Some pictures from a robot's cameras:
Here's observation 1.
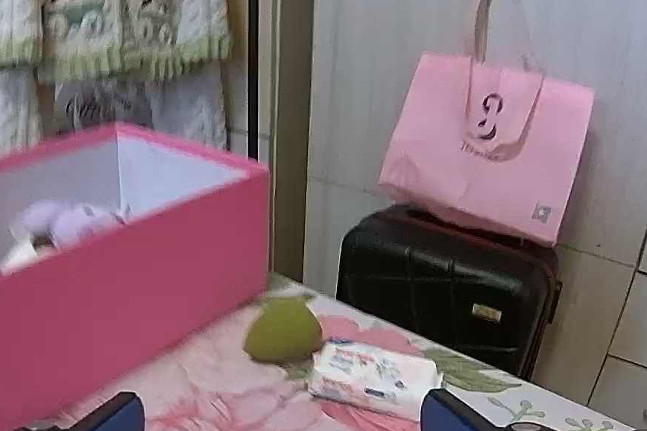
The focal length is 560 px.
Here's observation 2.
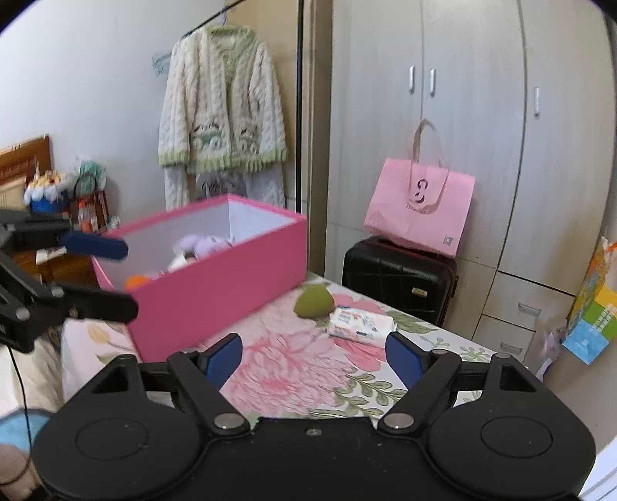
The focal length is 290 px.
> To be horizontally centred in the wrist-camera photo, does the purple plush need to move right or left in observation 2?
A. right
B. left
A
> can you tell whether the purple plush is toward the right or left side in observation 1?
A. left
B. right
A
